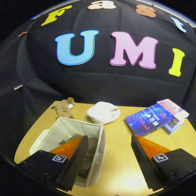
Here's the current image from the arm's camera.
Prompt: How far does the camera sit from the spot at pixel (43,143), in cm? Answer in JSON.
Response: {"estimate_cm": 24.4}

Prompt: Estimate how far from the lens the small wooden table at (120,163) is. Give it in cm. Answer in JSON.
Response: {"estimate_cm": 27.7}

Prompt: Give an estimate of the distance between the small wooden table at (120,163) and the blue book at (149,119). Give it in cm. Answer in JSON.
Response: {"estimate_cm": 31.8}

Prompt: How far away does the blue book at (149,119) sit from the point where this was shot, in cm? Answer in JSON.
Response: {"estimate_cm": 43.1}

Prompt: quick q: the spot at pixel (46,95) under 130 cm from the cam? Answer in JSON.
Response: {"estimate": true}

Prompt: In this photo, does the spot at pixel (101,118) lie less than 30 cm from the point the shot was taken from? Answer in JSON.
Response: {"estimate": false}

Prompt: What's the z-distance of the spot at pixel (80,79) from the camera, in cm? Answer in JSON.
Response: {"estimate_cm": 68.1}

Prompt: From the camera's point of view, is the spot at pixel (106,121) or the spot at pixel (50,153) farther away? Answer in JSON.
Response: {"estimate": "spot at pixel (106,121)"}

